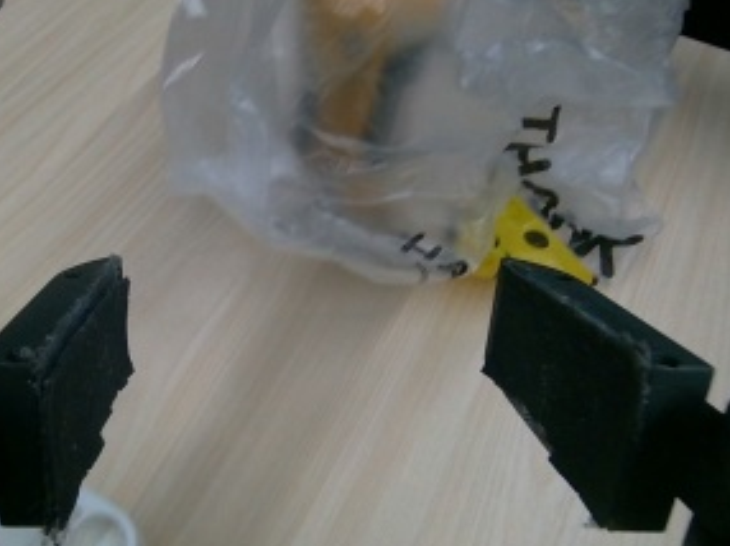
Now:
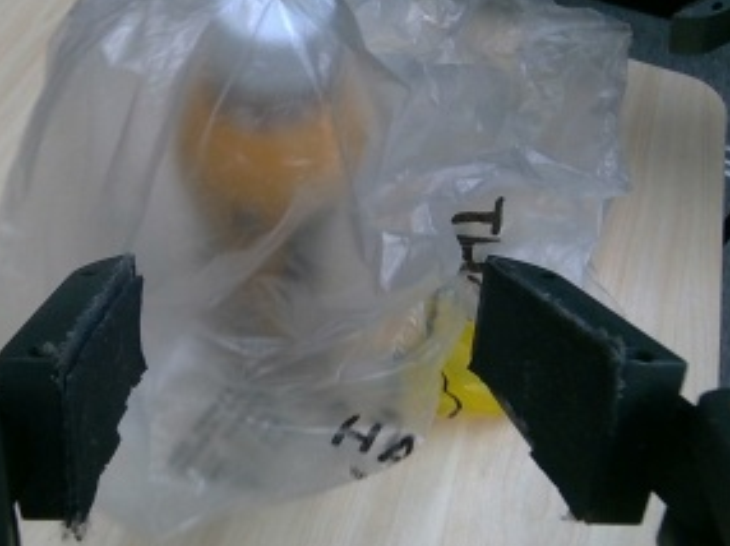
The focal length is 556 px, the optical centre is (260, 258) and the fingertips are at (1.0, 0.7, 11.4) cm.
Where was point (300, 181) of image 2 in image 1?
[397, 4]
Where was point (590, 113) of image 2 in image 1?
[646, 39]
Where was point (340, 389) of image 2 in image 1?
[409, 210]
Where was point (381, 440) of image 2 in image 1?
[442, 254]
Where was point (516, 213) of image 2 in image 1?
[571, 124]
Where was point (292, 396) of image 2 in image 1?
[371, 207]
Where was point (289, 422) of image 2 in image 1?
[366, 226]
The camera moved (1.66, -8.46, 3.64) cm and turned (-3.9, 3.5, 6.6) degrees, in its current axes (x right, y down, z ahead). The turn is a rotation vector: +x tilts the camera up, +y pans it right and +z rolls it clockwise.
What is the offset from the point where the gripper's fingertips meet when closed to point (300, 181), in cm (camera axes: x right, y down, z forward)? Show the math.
Same point in image 1: (397, 4)
Lens distortion: small
Corrected for the turn = (397, 4) rotated by (3.9, -3.5, -6.6) degrees = (333, -53)
Disparity in y = -53 − 181 = -234 px
Pixels from centre = -53 − 258 = -311 px
Depth = (focal length × move down − pixels from centre × move ahead) / disparity = (556 × (-8.46) − (-311) × 3.64) / (-234) = (-4703.76 − (-1132.04)) / (-234) = -3571.72 / (-234) = 15.3 cm
Right of the camera = (x − centre x) × depth / focal length = (300 − 260) × 15.3 / 556 = 1.1 cm
Down from the camera = (y − centre y) × depth / focal length = (181 − 258) × 15.3 / 556 = -2.1 cm
Offset = (right, down, depth) − fingertips = (1.1, -2.1, 15.3) − (1.0, 0.7, 11.4) = (0.1, -2.8, 3.9) cm
Between the fingers? no
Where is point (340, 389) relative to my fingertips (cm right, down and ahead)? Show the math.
Same point in image 1: (409, 210)
Lens distortion: small
Corrected for the turn = (409, 210) rotated by (3.9, -3.5, -6.6) degrees = (366, 158)
Disparity in y = 158 − 389 = -231 px
Pixels from centre = 158 − 258 = -100 px
Depth = (focal length × move down − pixels from centre × move ahead) / disparity = (556 × (-8.46) − (-100) × 3.64) / (-231) = (-4703.76 − (-364)) / (-231) = -4339.76 / (-231) = 18.8 cm
Right of the camera = (x − centre x) × depth / focal length = (340 − 260) × 18.8 / 556 = 2.7 cm
Down from the camera = (y − centre y) × depth / focal length = (389 − 258) × 18.8 / 556 = 4.4 cm
Offset = (right, down, depth) − fingertips = (2.7, 4.4, 18.8) − (1.0, 0.7, 11.4) = (1.7, 3.7, 7.4) cm
Between the fingers? no
